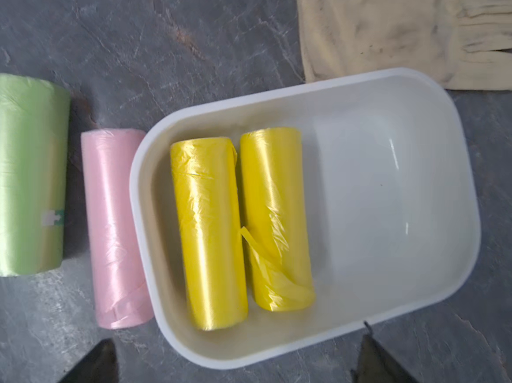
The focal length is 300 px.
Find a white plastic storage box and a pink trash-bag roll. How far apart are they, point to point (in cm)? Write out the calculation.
White plastic storage box: at (393, 217), depth ≈ 27.6 cm
Pink trash-bag roll: at (122, 300), depth ≈ 19.9 cm
Offset across the image ≈ 22.7 cm
Depth offset = 27.6 − 19.9 = 7.7 cm
Straight-line distance = √(offset across the image² + depth offset²) = √(22.7² + 7.7²) = 24.0 cm
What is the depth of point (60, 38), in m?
0.241
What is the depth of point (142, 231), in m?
0.187
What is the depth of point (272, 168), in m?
0.215
